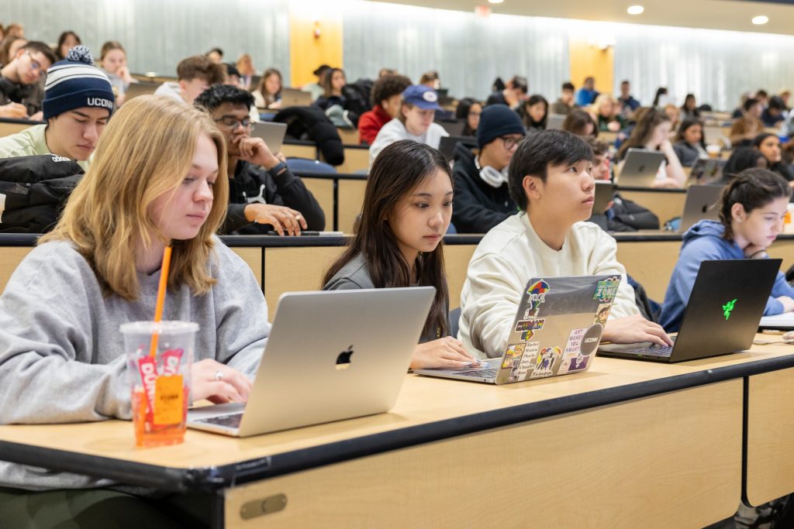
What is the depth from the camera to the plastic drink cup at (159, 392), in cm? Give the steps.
Edges: (159, 322), (159, 446)
Actual size parallel to the image plane ≈ 15.4 cm
Size in the image = 446 - 322 = 124 px
Focal length ≈ 920 px
Distance from the camera = focal length * actual size / size in the image = 920 * 15.4 / 124 = 114.3 cm
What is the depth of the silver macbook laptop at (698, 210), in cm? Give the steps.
Edges: (690, 185), (690, 227)
Actual size parallel to the image plane ≈ 19.7 cm
Size in the image = 227 - 185 = 42 px
Distance from the camera = focal length * actual size / size in the image = 920 * 19.7 / 42 = 431.5 cm
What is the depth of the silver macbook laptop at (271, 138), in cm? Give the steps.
Edges: (250, 135), (285, 135)
Actual size parallel to the image plane ≈ 17.2 cm
Size in the image = 285 - 250 = 35 px
Distance from the camera = focal length * actual size / size in the image = 920 * 17.2 / 35 = 452.1 cm
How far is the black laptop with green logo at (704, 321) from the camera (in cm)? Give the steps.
Edges: (598, 353), (780, 259)
Actual size parallel to the image plane ≈ 43.7 cm
Size in the image = sqrt((780 - 598)^2 + (353 - 259)^2) = 205 px
Distance from the camera = focal length * actual size / size in the image = 920 * 43.7 / 205 = 196.1 cm
